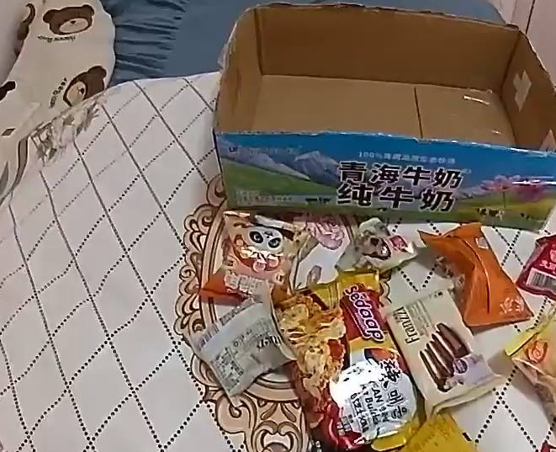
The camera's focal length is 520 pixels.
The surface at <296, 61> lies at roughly 52.2 cm from the camera.
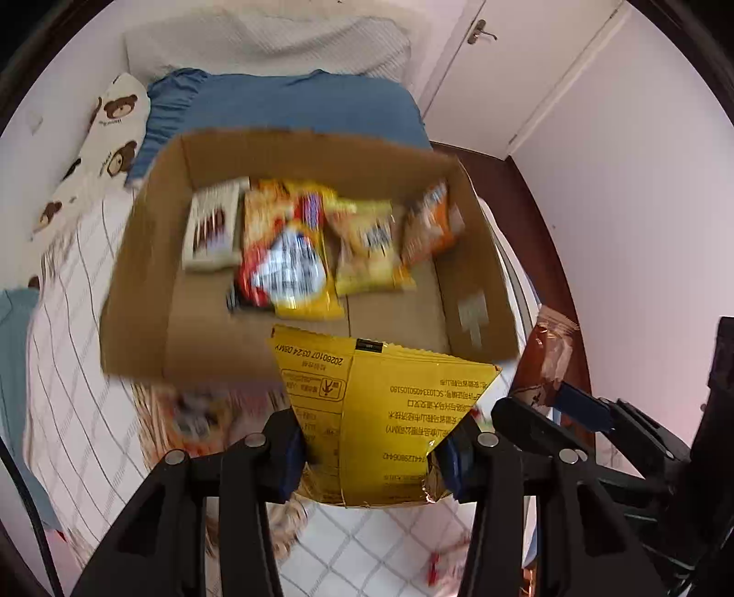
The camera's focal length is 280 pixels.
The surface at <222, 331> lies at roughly 26.1 cm from the camera.
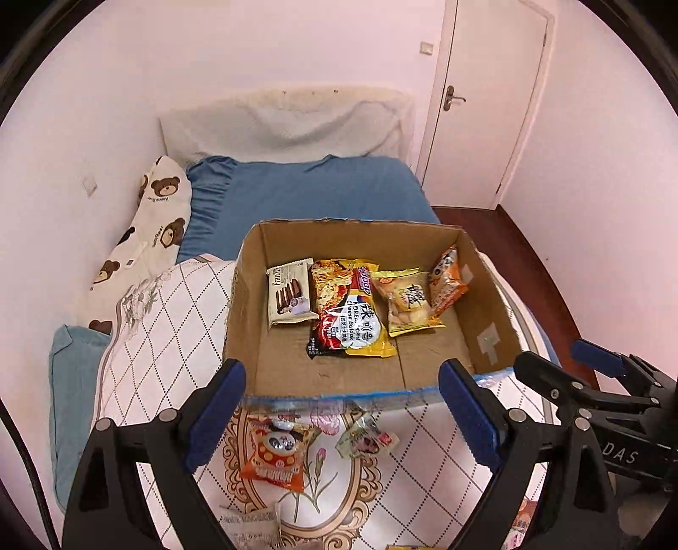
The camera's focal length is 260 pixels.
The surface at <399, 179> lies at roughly 133.9 cm from the camera.
